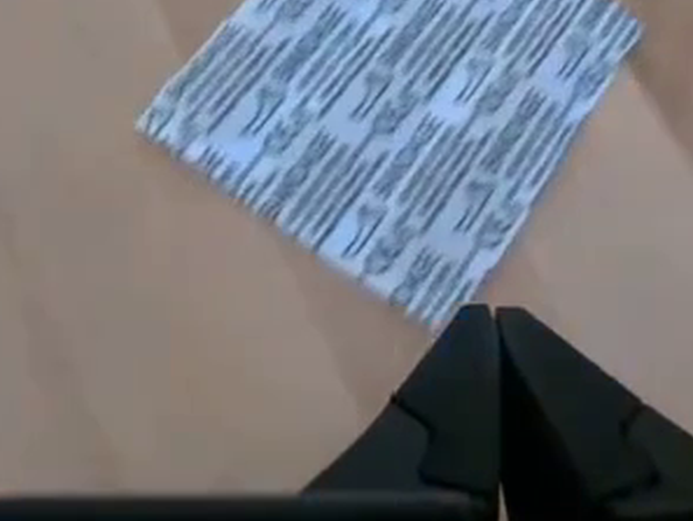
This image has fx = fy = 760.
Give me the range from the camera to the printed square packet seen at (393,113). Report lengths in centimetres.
17.0 cm, roughly.
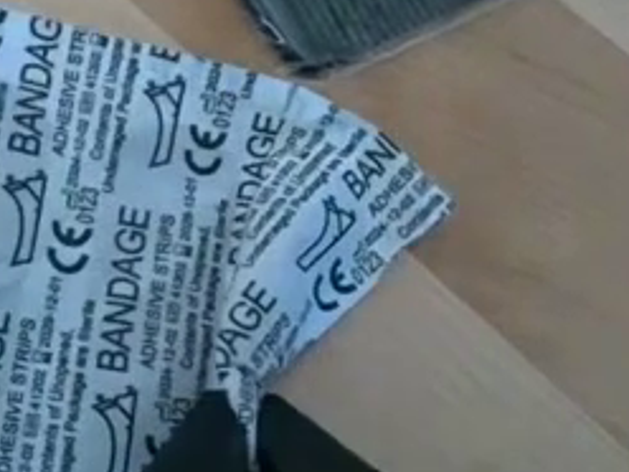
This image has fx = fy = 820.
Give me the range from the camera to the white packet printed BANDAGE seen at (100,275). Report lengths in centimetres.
10.7 cm, roughly.
